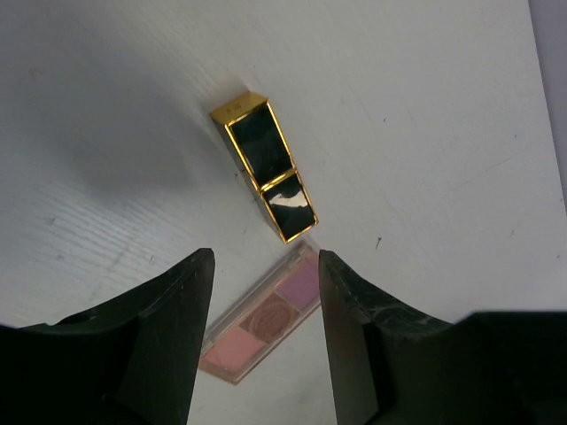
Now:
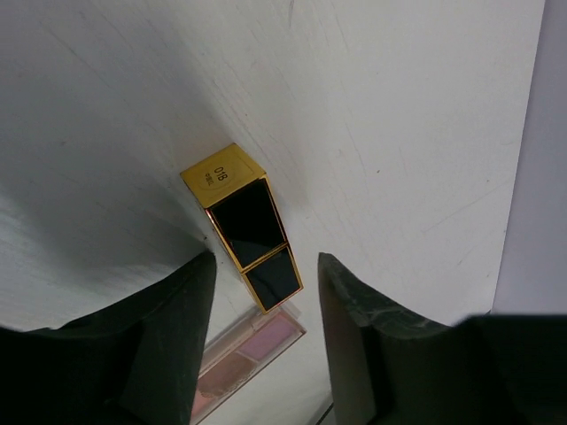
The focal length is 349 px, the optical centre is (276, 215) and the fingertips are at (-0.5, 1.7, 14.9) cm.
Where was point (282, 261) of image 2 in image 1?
[294, 188]
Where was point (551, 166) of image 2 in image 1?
out of view
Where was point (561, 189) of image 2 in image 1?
out of view
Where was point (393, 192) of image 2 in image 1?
[406, 142]
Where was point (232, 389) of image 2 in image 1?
[279, 336]
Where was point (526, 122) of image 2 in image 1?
[543, 72]
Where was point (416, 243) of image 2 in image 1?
[448, 201]
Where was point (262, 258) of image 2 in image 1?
[276, 181]
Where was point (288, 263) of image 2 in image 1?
[300, 191]
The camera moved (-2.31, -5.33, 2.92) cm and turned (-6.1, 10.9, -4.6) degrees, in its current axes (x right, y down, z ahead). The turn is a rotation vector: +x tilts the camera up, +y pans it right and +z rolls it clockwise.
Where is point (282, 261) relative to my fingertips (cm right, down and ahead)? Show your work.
Same point in image 1: (294, 188)
Lens distortion: small
Corrected for the turn = (294, 188) rotated by (6.1, -10.9, 4.6) degrees = (231, 149)
Parallax in y = 149 − 261 = -112 px
Pixels from centre = 149 − 215 = -66 px
Depth = (focal length × move down − pixels from centre × move ahead) / parallax = (349 × (-5.33) − (-66) × 2.92) / (-112) = (-1860.17 − (-192.72)) / (-112) = -1667.45 / (-112) = 14.9 cm
Right of the camera = (x − centre x) × depth / focal length = (282 − 276) × 14.9 / 349 = 0.3 cm
Down from the camera = (y − centre y) × depth / focal length = (261 − 215) × 14.9 / 349 = 2.0 cm
Offset = (right, down, depth) − fingertips = (0.3, 2.0, 14.9) − (-0.5, 1.7, 14.9) = (0.8, 0.3, 0.0) cm
Would the fingertips close on that exact spot? yes
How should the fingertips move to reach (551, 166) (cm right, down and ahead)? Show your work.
Same point in image 1: out of view, so can't triangulate
Depth by eye ≈ 25.9 cm
Right of the camera ≈ 20.7 cm
Down from the camera ≈ -3.8 cm
Offset = (right, down, depth) − fingertips = (20.7, -3.8, 25.9) − (-0.5, 1.7, 14.9) = (21.2, -5.5, 11.0) cm
Would the fingertips close on that exact spot? no
